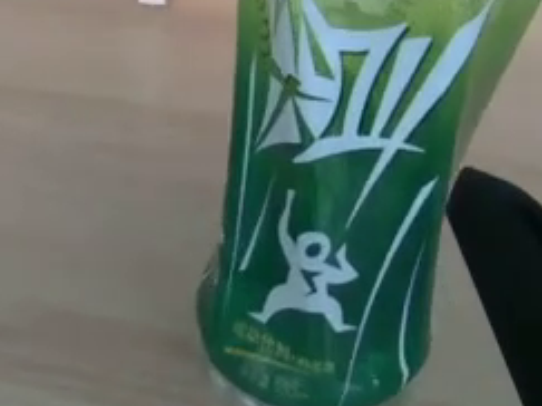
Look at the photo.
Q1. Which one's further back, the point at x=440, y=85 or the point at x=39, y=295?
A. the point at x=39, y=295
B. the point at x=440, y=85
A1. A. the point at x=39, y=295

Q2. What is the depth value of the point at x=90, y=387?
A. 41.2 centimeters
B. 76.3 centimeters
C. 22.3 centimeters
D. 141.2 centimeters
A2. C. 22.3 centimeters

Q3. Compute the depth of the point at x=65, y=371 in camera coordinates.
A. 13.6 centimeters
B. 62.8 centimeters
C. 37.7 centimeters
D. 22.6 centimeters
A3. D. 22.6 centimeters

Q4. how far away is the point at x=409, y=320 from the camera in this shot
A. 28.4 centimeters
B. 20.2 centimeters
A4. B. 20.2 centimeters

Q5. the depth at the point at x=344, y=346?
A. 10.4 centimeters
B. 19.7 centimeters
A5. B. 19.7 centimeters

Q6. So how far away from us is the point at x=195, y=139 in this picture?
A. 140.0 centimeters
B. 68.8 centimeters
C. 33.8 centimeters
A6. C. 33.8 centimeters

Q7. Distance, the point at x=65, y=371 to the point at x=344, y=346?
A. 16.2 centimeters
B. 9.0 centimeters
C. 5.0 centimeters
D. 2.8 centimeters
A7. B. 9.0 centimeters

